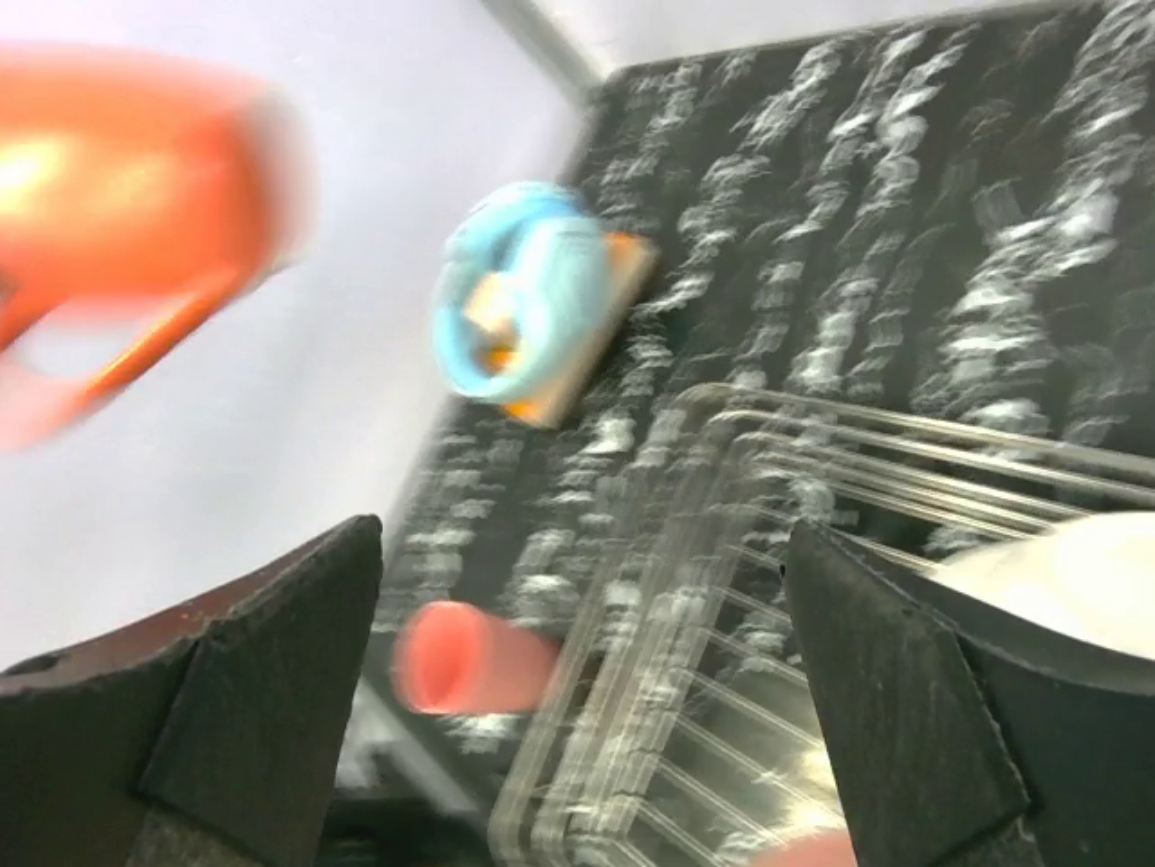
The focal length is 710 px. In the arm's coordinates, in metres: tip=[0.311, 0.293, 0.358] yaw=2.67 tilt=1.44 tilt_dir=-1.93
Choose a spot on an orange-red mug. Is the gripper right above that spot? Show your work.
Orange-red mug: at (150, 170)
Going straight down, the gripper lands at: (1008, 722)
Offset right in the image ≈ -0.086 m
Offset up in the image ≈ 0.108 m
Image right, in the arm's axes = (cos(yaw), sin(yaw)) = (cos(2.67), sin(2.67)) = (-0.891, 0.454)
Image up, in the arm's axes = (-sin(yaw), cos(yaw)) = (-0.454, -0.891)
Move = offset right × image right + offset up × image up = -0.086 × (-0.891, 0.454) + 0.108 × (-0.454, -0.891) = (0.028, -0.135) m
Goal = tip + move = (0.311, 0.293) + (0.028, -0.135) = (0.339, 0.158) m
Distance to move = √(0.028² + (-0.135)²) = 0.138 m
Lined up (within 0.02 m)? 0.138 ≥ 0.02, so no
